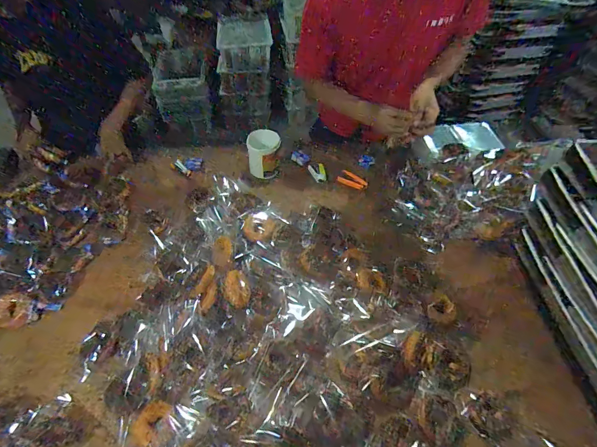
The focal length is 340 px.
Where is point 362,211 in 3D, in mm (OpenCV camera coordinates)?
(188, -34, 1046)

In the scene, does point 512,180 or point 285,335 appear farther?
point 512,180

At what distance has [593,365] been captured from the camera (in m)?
0.720

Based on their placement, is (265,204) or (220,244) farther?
(265,204)

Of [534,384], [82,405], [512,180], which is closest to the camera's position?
[82,405]

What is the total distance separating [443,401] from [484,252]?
0.389m

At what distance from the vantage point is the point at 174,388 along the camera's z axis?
2.306 feet

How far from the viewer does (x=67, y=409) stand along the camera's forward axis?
2.154 feet

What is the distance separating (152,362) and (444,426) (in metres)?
0.613

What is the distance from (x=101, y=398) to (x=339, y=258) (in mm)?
631

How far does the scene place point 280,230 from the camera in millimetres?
945

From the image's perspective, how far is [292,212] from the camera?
39.69 inches

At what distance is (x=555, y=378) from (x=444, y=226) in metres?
0.409

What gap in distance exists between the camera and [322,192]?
3.592ft

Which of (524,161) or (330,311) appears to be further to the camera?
(524,161)

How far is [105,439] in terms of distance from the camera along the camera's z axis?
66.1 cm

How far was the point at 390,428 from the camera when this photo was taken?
0.705 m

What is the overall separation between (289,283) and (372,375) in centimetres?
27.8

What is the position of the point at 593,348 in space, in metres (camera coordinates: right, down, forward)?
(0.563, 0.241, 0.713)

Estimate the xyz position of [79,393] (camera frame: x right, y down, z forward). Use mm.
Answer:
(-462, 360, 683)

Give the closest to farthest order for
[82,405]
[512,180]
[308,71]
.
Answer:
[82,405] → [512,180] → [308,71]

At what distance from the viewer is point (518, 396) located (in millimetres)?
757

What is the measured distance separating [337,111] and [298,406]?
88.3 cm
